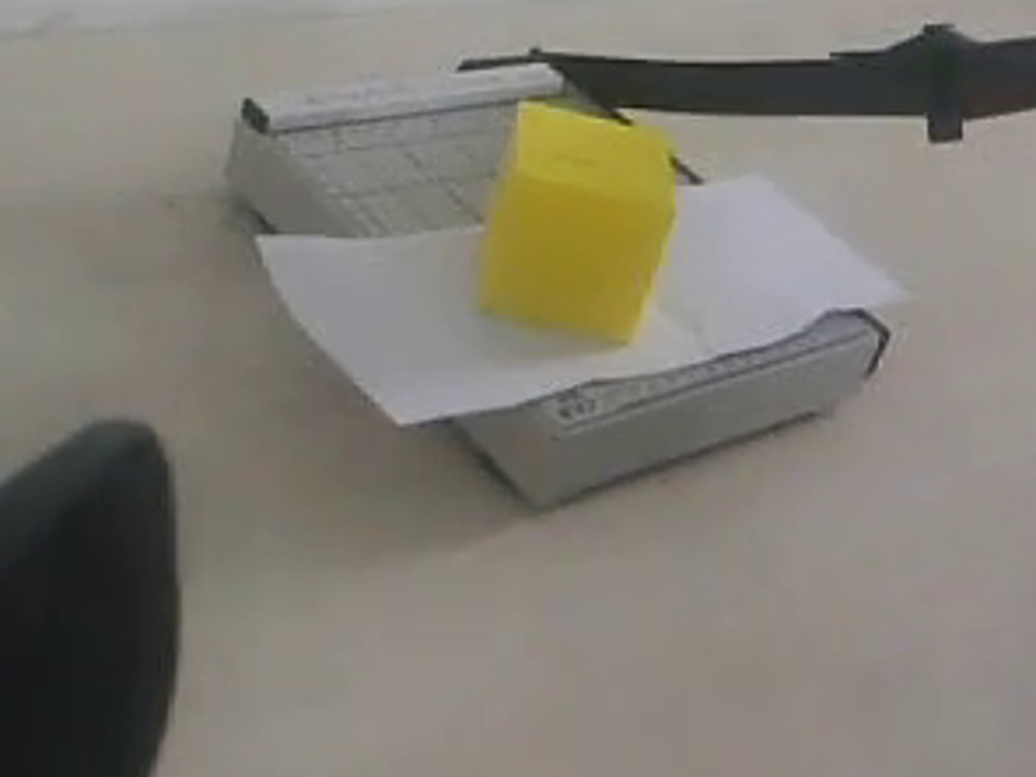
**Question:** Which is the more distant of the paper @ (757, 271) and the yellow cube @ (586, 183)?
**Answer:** the paper

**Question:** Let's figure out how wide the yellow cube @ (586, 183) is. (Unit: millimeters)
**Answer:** 65 millimeters

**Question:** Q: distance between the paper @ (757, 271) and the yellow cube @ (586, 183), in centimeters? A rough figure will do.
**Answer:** 13 centimeters

